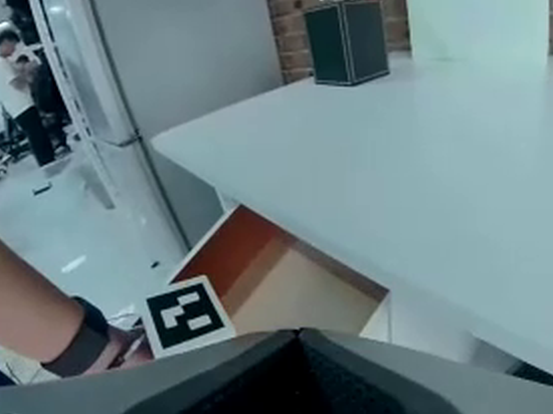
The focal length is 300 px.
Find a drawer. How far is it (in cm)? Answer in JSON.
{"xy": [274, 276], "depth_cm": 45.1}
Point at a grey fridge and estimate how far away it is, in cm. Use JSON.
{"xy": [141, 7], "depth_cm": 59.0}
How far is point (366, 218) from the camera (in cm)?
17.9
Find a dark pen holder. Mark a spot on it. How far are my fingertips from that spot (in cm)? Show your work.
Where the fingertips would meet: at (292, 319), depth ≈ 10.7 cm
Dark pen holder: at (350, 39), depth ≈ 38.8 cm
Forward = object depth − fingertip depth = 38.8 − 10.7 = 28.1 cm
Right of the fingertips ≈ 6.1 cm
Down from the fingertips ≈ -23.7 cm
Distance = √(forward² + right² + down²) = √(28.1² + 6.1² + (-23.7)²) = 37.3 cm
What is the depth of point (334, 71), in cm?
42.6
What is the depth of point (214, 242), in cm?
43.0
